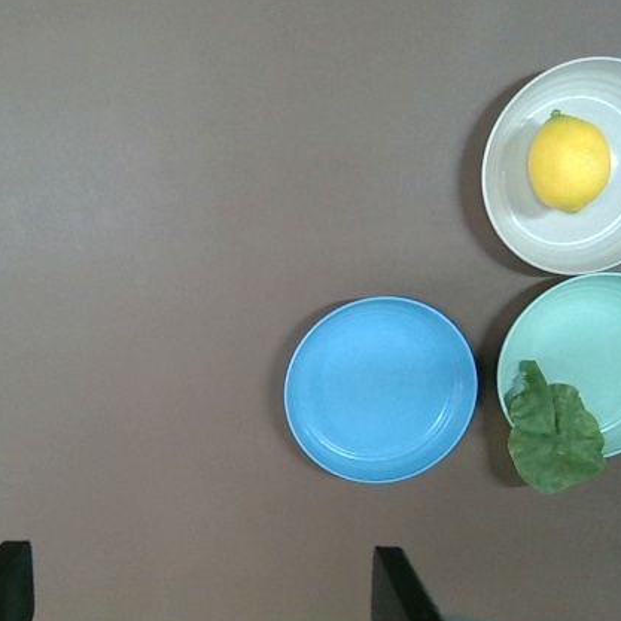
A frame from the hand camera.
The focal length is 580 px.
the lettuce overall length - 141 millimeters
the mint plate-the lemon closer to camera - The lemon
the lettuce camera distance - 591 millimeters
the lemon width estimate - 72 millimeters
